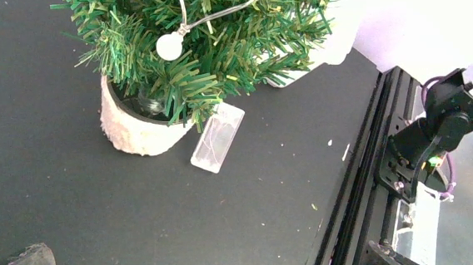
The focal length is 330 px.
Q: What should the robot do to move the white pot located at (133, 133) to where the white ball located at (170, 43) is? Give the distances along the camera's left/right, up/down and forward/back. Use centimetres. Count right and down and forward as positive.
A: 4.7, -4.6, -11.7
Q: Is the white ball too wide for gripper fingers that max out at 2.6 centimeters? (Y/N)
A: N
